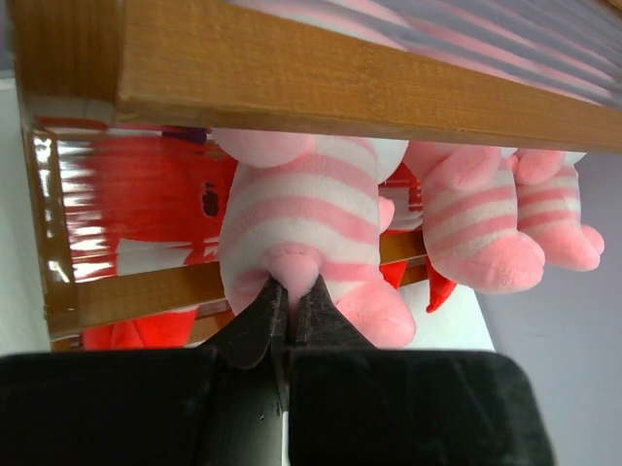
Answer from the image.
1. How much distance lies between point column 235, row 238 and point column 235, row 127, point to point (m)?
Straight-line distance, point column 235, row 238 to point column 235, row 127: 0.068m.
2. Point column 263, row 121 from point column 576, row 333, distance (m)?
Measured in 3D, the distance from point column 263, row 121 to point column 576, row 333 is 0.564m.
3. How far is point column 334, row 264 from point column 545, row 143 (m)?
From point column 334, row 264 to point column 545, row 143 it is 0.087m.
4. Which lies at a shorter distance from the camera: point column 263, row 121 or point column 545, row 143?
Weighing point column 263, row 121 against point column 545, row 143 for camera distance, the nearer is point column 263, row 121.
